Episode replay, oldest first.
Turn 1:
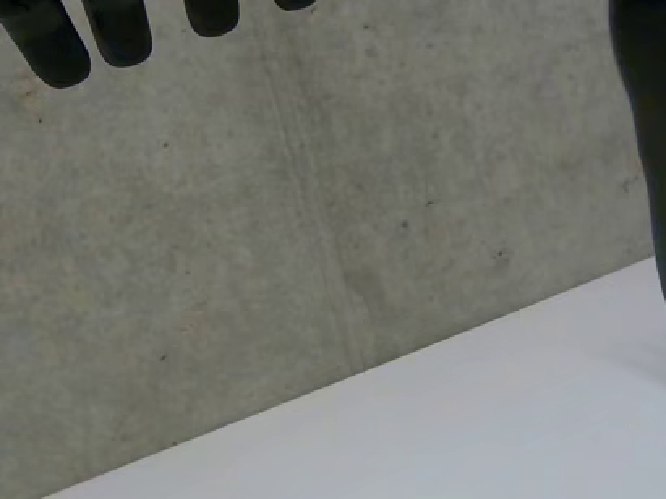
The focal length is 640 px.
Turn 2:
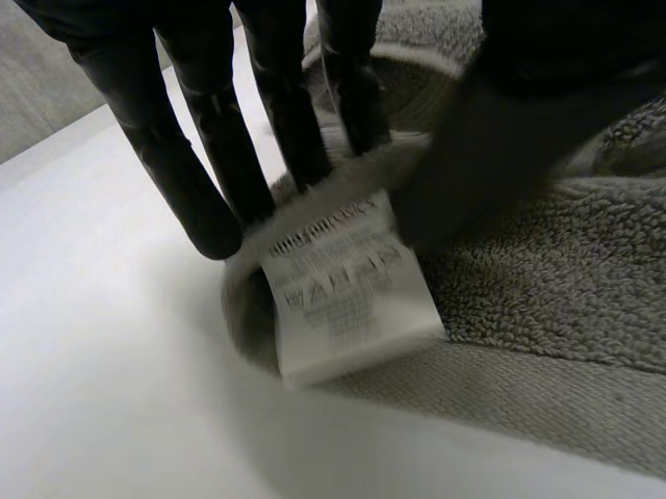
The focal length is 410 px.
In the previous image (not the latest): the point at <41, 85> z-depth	61.1 centimetres
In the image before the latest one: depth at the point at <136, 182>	65.1 centimetres
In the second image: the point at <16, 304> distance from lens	25.4 centimetres
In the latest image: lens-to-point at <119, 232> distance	28.7 centimetres
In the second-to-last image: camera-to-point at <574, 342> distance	70.4 centimetres
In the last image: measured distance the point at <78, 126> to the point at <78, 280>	36.8 centimetres
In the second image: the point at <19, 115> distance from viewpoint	51.1 centimetres
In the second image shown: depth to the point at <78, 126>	52.7 centimetres
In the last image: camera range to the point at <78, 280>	25.6 centimetres
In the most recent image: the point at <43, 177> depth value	41.9 centimetres
